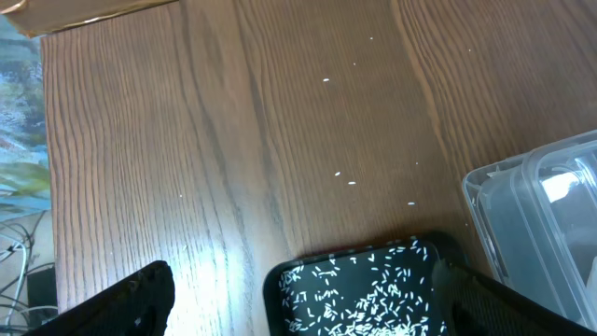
What is the full left/right, up/down, forward/back move of the jaws toward the black tray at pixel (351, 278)? Give it in centimetres. Looks like 5.3 cm to the right, 16.6 cm down and 15.9 cm forward.
